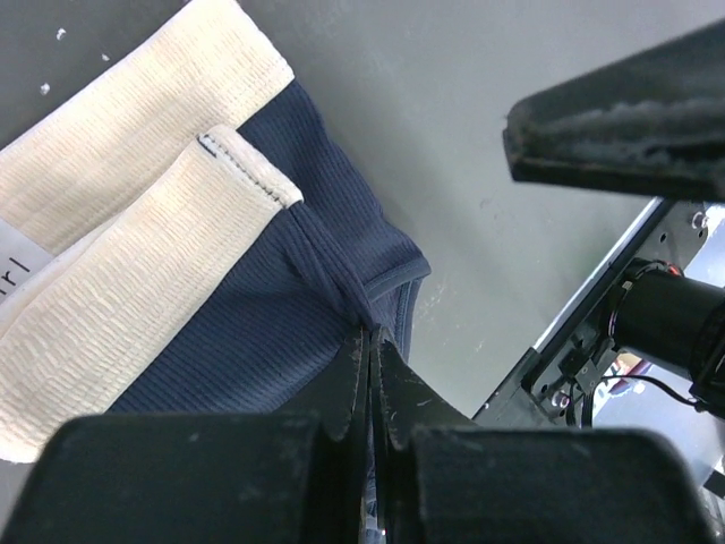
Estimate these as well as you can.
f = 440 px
Relative to the camera, the pale waistband near <126, 227> sits at a depth of 12.4 cm.
Going straight from the underwear near <262, 341> to the pale waistband near <126, 227> covers 5.4 cm.
From pixel <232, 390> to pixel <128, 223> it is 6.0 cm.
Pixel <153, 152> lies at roughly 13.9 cm from the camera.
Looking through the camera, pixel <66, 365> is about 11.6 cm away.
